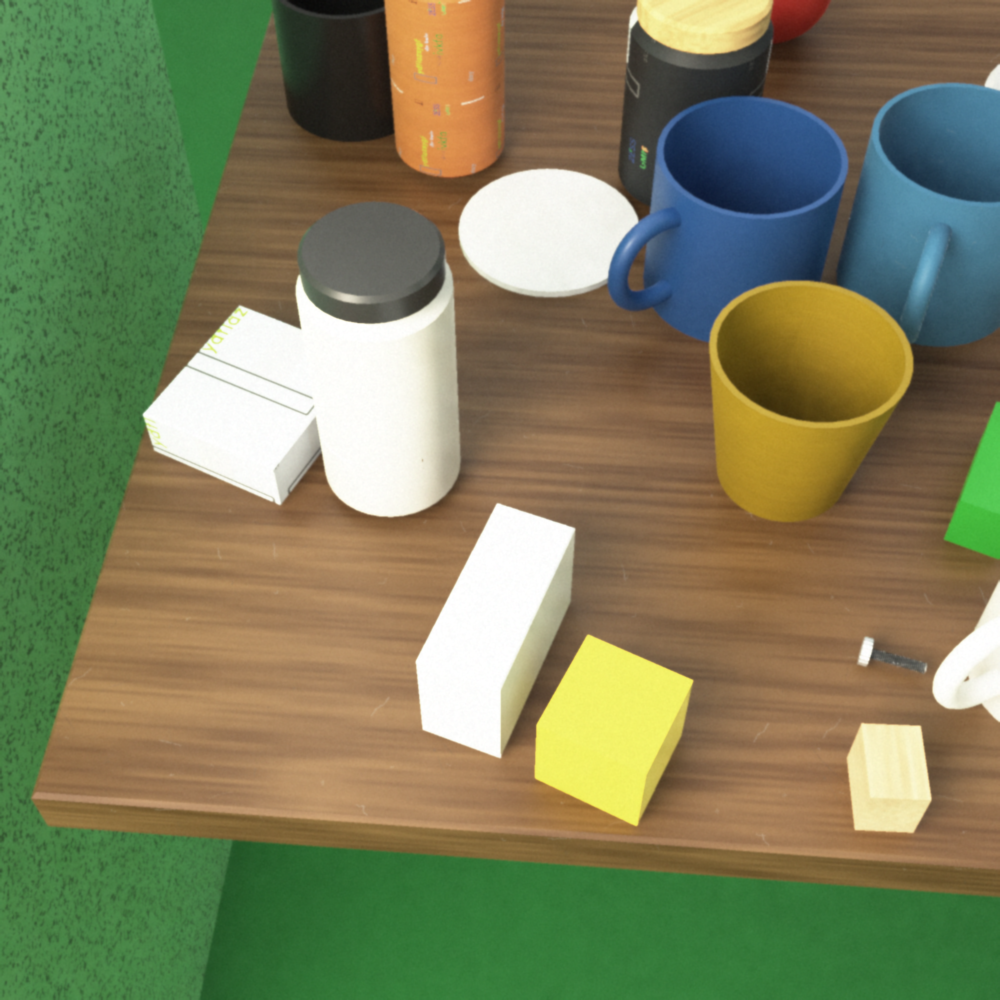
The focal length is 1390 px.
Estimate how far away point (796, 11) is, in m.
0.809
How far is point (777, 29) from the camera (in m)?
0.818
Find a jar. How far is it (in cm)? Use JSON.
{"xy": [381, 355], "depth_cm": 54.3}
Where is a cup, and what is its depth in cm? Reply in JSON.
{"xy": [802, 378], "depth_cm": 64.2}
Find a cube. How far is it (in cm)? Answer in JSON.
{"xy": [611, 729], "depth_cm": 51.8}
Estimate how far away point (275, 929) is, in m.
1.306
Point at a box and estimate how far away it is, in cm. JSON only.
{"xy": [243, 408], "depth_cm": 63.7}
